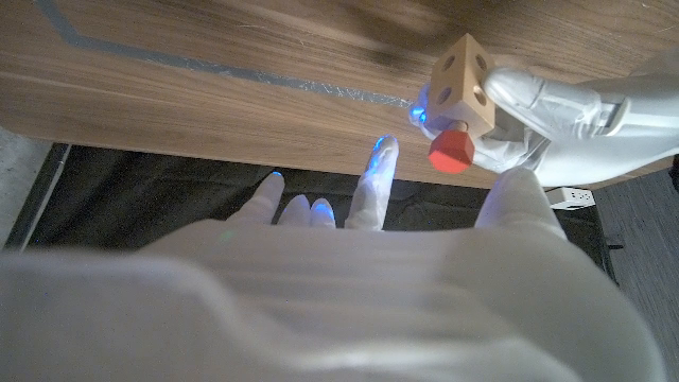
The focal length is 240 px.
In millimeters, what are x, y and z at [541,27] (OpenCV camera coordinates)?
(226, -181, 268)

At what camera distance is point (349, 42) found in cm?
27.8

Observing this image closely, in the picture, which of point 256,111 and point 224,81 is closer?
point 224,81

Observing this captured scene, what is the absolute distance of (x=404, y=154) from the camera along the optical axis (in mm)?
512

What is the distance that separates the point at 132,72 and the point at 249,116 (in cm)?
14.7

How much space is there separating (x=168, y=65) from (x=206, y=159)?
0.776 ft

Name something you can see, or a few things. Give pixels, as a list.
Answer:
- block (462, 72)

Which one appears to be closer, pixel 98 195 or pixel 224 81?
pixel 224 81

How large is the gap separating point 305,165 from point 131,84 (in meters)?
0.305

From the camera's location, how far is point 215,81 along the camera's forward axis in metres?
0.321

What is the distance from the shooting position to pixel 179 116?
0.380m

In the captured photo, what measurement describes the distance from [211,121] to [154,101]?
7.6 cm

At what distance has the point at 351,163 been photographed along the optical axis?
1.778 ft

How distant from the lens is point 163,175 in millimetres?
483

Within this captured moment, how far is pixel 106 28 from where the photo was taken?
25.3 centimetres

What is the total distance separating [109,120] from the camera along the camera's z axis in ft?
1.259

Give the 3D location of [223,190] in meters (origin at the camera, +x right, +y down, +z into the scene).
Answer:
(-0.261, -0.017, 0.514)
